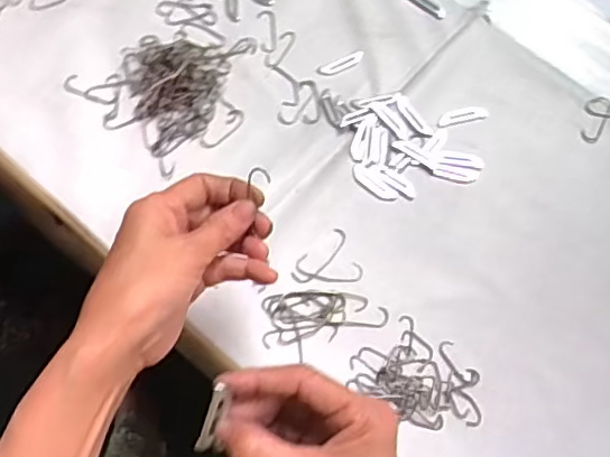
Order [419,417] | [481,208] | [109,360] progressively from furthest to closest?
[481,208] → [419,417] → [109,360]

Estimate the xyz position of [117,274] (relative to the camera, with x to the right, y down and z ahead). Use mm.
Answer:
(-98, 24, 332)

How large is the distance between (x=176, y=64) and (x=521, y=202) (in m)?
0.303

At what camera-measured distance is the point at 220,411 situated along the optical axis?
0.313 m

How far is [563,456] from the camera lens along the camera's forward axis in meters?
0.439

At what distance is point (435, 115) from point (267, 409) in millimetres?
312

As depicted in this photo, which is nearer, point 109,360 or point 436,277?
point 109,360

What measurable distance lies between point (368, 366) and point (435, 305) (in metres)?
0.070

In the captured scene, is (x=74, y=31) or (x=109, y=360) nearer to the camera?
(x=109, y=360)

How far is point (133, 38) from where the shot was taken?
561 millimetres

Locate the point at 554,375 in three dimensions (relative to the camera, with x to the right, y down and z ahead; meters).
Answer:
(0.181, 0.107, 0.462)

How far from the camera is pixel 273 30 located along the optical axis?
0.572 m

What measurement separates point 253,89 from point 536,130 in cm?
24.1

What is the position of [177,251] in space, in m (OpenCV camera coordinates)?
(-0.069, 0.012, 0.344)

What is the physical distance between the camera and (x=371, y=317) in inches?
18.62

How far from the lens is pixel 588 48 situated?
0.573 meters

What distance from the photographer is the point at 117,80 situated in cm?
54.6

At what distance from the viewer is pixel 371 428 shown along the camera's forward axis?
304 mm

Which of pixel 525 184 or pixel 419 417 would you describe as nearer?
pixel 419 417

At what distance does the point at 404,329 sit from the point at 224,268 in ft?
0.521

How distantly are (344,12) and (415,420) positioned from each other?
361 millimetres

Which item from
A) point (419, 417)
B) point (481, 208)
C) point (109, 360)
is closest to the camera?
point (109, 360)

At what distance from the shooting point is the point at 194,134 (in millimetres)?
528
